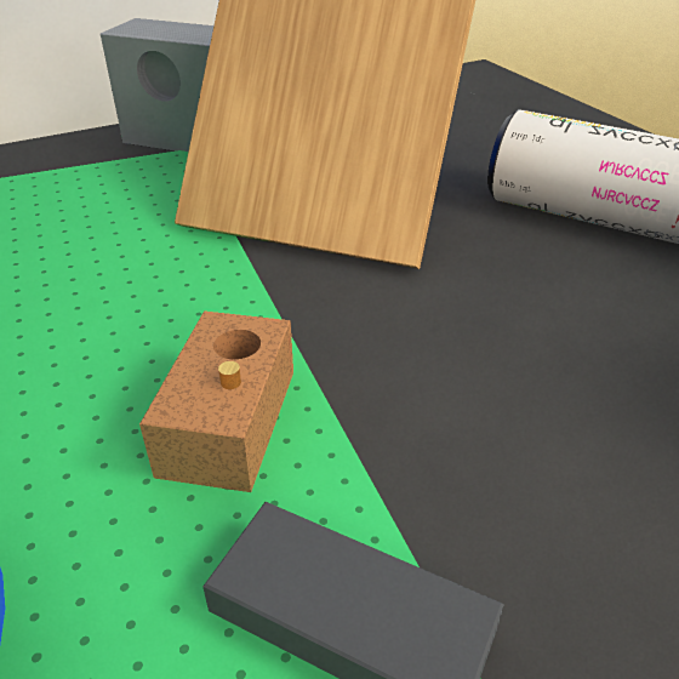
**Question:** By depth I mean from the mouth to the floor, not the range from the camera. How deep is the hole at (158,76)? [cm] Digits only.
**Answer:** 0.9

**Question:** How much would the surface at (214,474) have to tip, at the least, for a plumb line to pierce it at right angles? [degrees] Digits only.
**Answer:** 90

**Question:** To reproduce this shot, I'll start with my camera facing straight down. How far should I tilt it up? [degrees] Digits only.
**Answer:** 51

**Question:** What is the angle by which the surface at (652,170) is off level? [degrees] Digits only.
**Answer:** 49

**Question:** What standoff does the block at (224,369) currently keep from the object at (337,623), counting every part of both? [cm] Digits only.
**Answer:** 1.7

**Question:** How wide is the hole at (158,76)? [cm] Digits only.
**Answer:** 3.2

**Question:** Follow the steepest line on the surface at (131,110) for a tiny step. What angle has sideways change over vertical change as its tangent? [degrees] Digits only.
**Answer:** 0

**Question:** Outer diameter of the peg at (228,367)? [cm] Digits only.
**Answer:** 0.7

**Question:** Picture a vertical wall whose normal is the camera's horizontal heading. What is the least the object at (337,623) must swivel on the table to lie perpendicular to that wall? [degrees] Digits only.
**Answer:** 63

